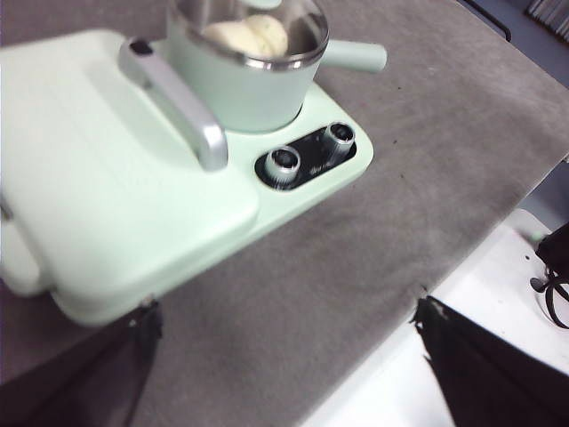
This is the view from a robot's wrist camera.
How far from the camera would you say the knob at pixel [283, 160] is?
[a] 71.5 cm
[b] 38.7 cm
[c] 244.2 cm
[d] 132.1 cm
[b] 38.7 cm
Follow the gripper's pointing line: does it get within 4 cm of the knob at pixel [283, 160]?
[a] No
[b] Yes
[b] Yes
